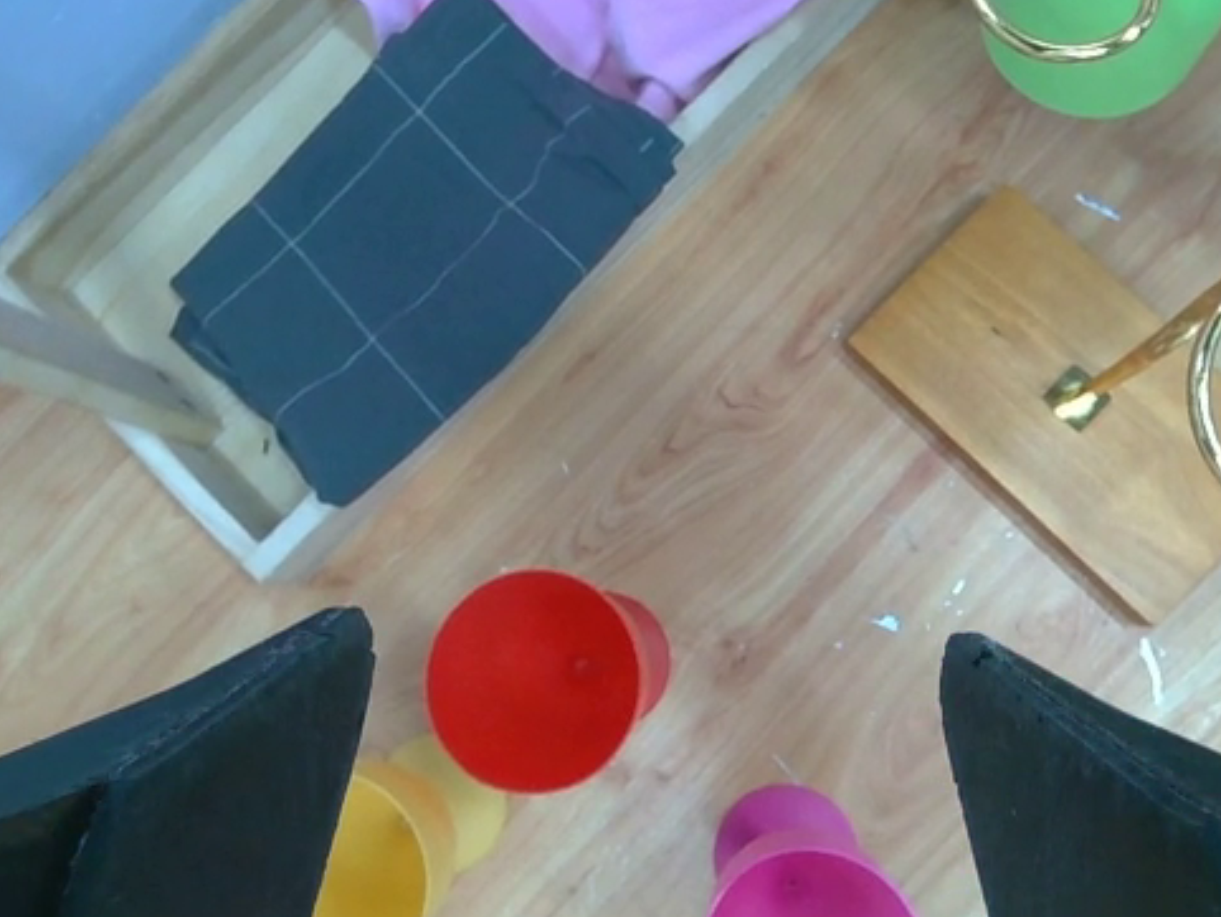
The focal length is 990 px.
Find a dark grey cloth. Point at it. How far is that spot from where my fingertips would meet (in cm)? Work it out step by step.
Where the fingertips would meet: at (646, 641), depth ≈ 14.9 cm
Dark grey cloth: at (469, 181), depth ≈ 51.3 cm
Forward = object depth - fingertip depth = 51.3 - 14.9 = 36.4 cm
Right of the fingertips ≈ -9.4 cm
Down from the fingertips ≈ -19.4 cm
Straight-line distance = √(forward² + right² + down²) = √(36.4² + (-9.4)² + (-19.4)²) = 42.3 cm
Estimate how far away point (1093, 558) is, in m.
0.49
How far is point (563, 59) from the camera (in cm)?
54.0
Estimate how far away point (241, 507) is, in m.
0.52
